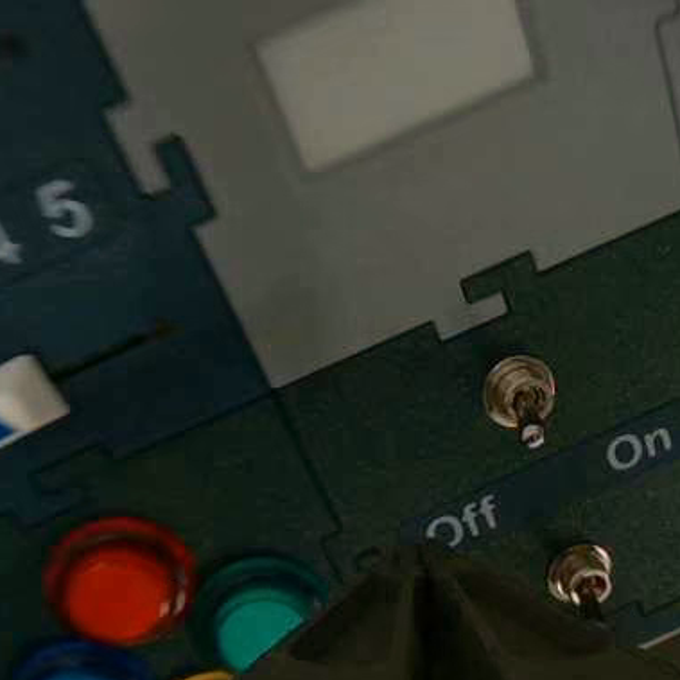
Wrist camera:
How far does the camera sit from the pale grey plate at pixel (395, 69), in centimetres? Roughly 14.7 centimetres.
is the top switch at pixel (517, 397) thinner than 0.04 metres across Yes
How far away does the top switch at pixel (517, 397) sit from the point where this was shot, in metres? Its depth is about 0.170 metres.
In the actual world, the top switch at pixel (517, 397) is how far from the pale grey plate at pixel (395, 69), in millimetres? 71 millimetres
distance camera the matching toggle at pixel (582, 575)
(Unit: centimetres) Maybe 19.0 centimetres.
